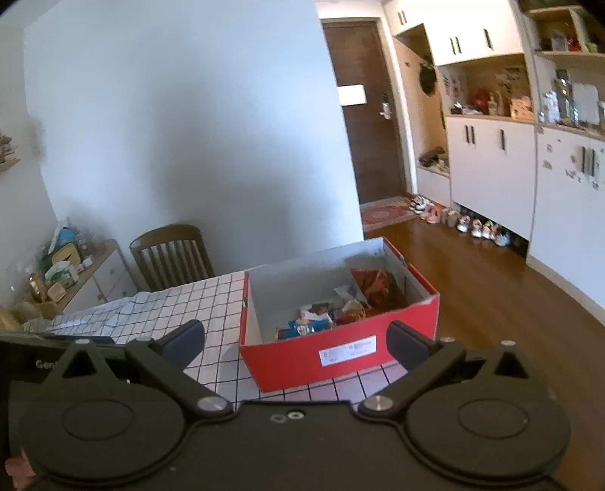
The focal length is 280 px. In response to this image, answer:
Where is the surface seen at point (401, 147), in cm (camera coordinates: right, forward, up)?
(114.8, 278.7, 121.3)

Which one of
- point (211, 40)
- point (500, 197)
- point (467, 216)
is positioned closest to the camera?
point (211, 40)

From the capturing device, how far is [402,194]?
307.2cm

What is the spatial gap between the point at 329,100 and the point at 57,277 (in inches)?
56.27

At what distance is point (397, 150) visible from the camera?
9.292 ft

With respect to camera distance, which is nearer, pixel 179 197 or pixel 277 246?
pixel 179 197

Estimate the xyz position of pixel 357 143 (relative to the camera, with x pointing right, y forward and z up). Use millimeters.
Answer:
(642, 2742, 1200)

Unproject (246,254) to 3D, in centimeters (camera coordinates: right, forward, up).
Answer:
(-25.7, 141.9, 1.6)

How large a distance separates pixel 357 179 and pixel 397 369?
2778 mm

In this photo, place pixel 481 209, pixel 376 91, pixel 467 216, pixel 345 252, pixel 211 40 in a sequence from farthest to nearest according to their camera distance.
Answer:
pixel 376 91 > pixel 467 216 > pixel 481 209 > pixel 211 40 > pixel 345 252

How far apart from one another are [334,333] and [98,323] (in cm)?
70.8

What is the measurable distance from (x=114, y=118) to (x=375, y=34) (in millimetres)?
2709

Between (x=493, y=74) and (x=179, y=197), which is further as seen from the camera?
(x=493, y=74)

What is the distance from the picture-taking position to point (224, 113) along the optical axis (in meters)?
1.106

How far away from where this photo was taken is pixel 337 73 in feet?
7.872

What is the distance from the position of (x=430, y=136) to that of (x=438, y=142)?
113 millimetres

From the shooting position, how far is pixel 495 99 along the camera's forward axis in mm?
1550

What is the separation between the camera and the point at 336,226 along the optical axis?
56.01 inches

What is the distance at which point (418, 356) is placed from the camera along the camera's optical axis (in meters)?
0.094

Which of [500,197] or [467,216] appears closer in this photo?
[500,197]

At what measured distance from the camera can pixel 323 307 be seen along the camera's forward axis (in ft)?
1.615

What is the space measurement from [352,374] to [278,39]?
4.291 ft

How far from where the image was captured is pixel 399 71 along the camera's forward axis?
227.6 centimetres
